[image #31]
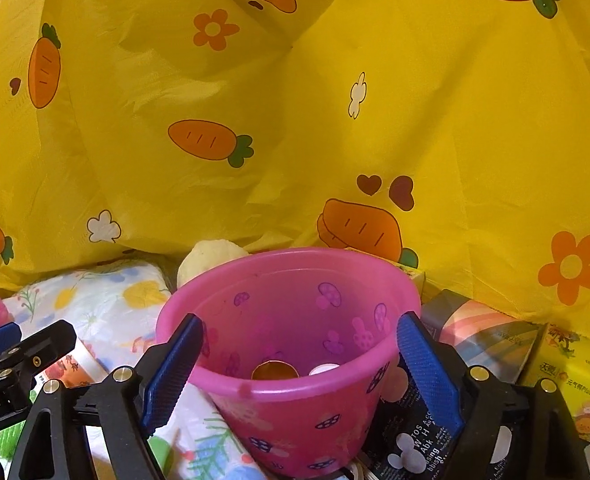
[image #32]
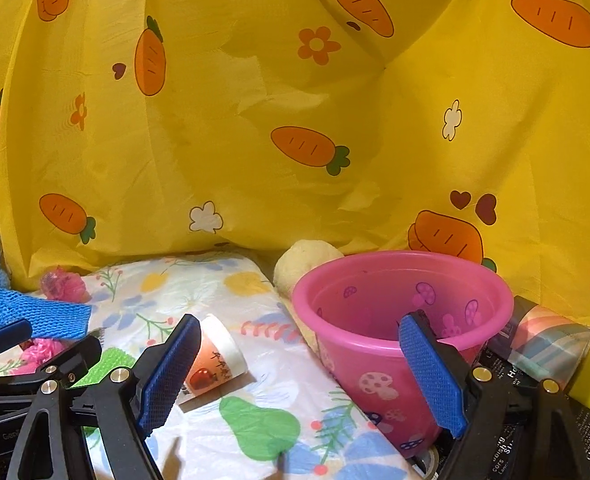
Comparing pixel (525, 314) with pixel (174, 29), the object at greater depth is pixel (174, 29).
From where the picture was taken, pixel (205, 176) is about 467 mm away.
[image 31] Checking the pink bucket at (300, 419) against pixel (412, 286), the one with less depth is the pink bucket at (300, 419).
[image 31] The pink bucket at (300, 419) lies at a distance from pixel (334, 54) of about 477 mm.
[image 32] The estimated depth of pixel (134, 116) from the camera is 370 mm.
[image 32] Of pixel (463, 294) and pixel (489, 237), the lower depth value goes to pixel (463, 294).
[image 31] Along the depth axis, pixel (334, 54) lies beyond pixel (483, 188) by 112 mm.
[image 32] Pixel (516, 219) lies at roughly 313 mm from the camera.
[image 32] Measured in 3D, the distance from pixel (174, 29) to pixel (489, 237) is 687 mm.
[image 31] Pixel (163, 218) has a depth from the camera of 474 mm.
